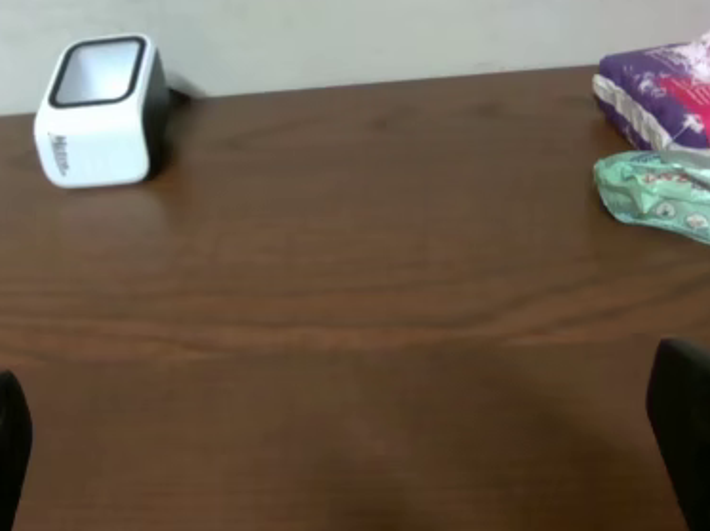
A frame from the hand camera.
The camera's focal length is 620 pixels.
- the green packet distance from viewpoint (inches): 13.8
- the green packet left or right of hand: right
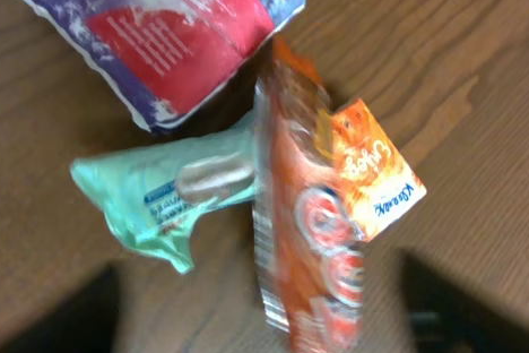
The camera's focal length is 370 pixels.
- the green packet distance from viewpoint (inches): 7.4
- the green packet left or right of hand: left
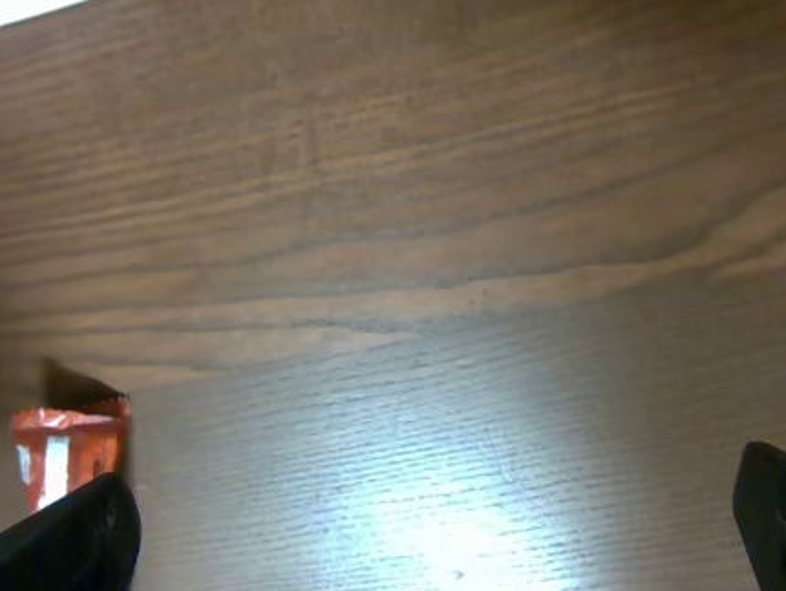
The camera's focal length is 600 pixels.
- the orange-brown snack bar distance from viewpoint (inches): 11.4
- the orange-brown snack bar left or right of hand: left
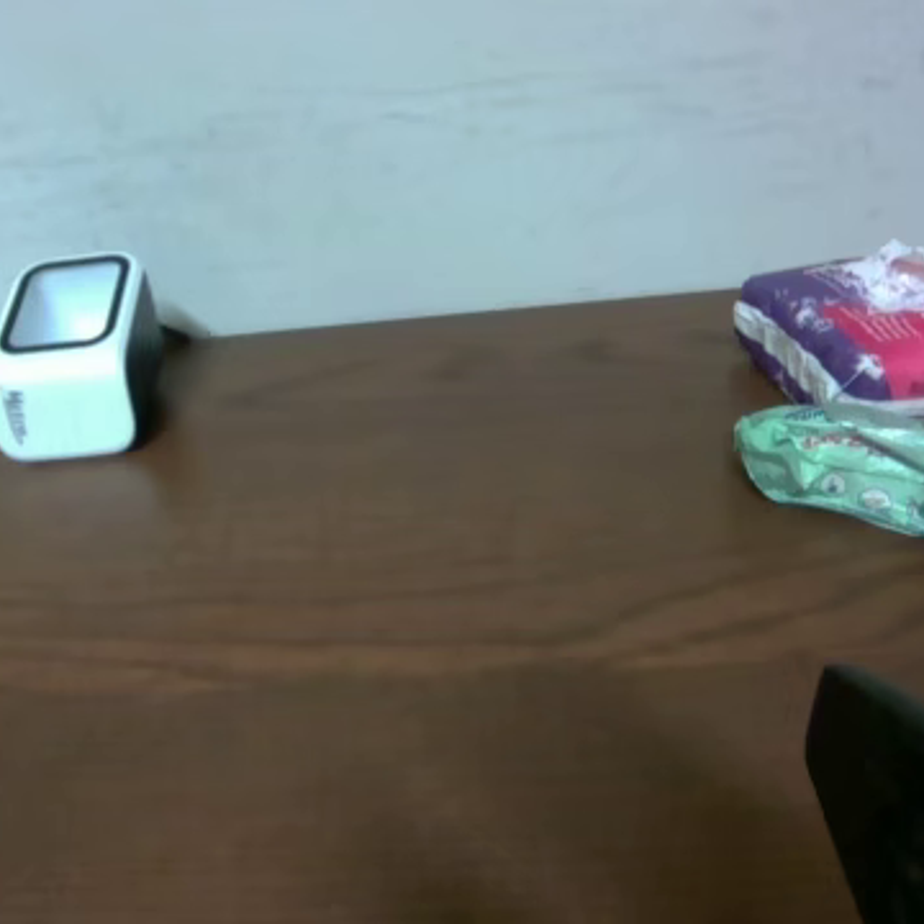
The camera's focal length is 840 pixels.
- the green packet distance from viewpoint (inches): 13.9
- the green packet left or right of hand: right
